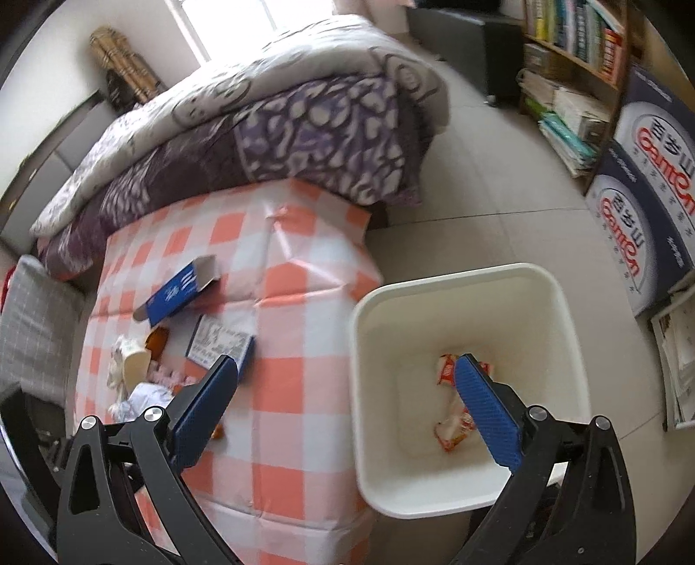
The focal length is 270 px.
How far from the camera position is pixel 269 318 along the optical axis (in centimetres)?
28.2

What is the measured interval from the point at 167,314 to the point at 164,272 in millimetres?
129

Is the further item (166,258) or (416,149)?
(416,149)

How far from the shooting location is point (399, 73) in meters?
0.35

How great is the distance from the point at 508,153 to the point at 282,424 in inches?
35.30

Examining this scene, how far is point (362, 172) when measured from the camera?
0.38 metres

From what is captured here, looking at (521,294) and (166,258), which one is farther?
(166,258)

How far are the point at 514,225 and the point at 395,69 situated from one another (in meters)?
0.44

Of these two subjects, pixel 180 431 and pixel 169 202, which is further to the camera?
pixel 169 202

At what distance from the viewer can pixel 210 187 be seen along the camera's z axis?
439 mm

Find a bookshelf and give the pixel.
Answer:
(574, 65)

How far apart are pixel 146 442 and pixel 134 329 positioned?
1.361 ft

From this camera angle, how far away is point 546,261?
0.49 m

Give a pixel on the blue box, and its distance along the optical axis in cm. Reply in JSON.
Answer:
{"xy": [183, 291], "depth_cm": 27.2}

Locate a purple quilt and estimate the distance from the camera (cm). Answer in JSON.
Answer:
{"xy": [278, 131], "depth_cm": 37.5}

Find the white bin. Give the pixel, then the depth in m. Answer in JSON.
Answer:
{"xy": [461, 287], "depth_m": 0.254}

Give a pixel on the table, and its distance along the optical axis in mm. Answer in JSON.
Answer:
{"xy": [300, 304], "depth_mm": 280}

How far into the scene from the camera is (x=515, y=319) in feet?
0.93

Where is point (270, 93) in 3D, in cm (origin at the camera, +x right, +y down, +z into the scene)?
(-13.7, -34.1, 37.6)

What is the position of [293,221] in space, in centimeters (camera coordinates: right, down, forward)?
(-7.4, -8.6, 35.7)

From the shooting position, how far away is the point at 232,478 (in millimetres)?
207

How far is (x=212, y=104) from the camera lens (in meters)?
0.39
